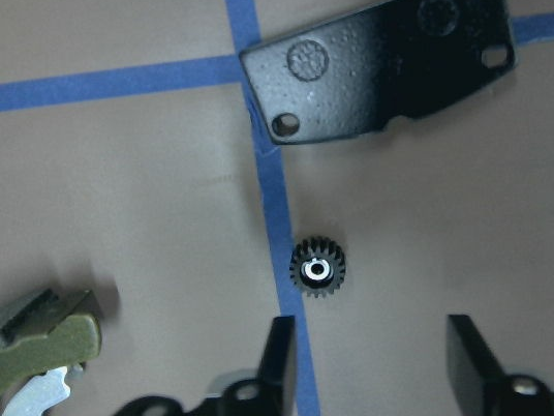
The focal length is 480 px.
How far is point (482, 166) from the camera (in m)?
0.182
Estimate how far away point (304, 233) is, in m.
0.190
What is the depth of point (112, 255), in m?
0.194
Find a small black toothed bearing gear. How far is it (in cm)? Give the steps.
Location: (317, 266)
Opposite edges: (317, 237), (317, 296)
Size in the image = 296 - 237 = 59 px
Physical size ≈ 2.3 cm
Distance from the camera = focal length × physical size / size in the image = 480 × 2.3 / 59 = 18.7 cm
